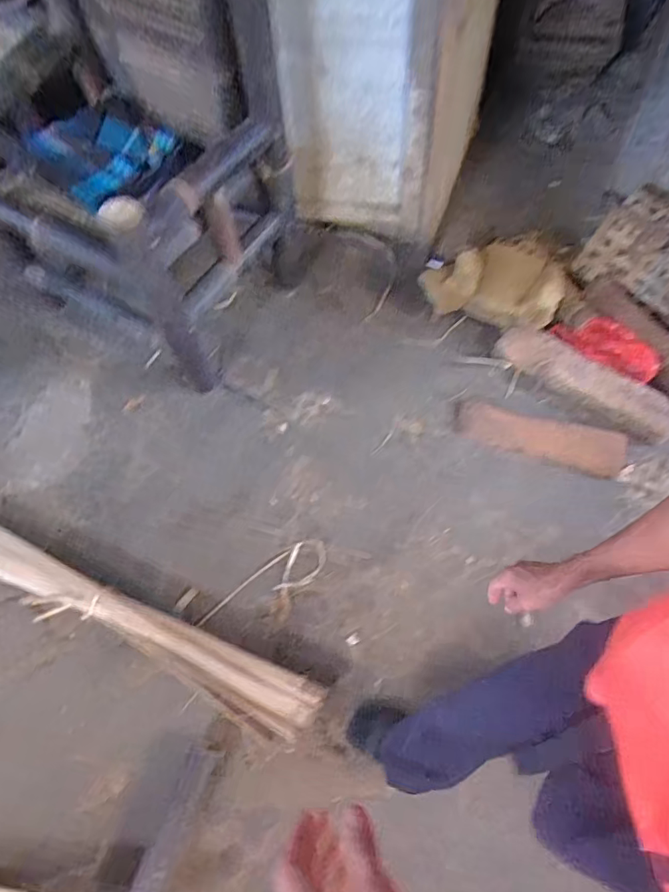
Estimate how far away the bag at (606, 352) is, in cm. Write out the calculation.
Edge pixels: (554, 324), (657, 375)
Physical size ~ 32.6 cm
Size in pixels = sqrt((657 - 554)**2 + (375 - 324)**2) = 115 px
Focal length ~ 500 px
Distance = focal length * physical size / size in pixels = 500 * 32.6 / 115 = 141.7 cm
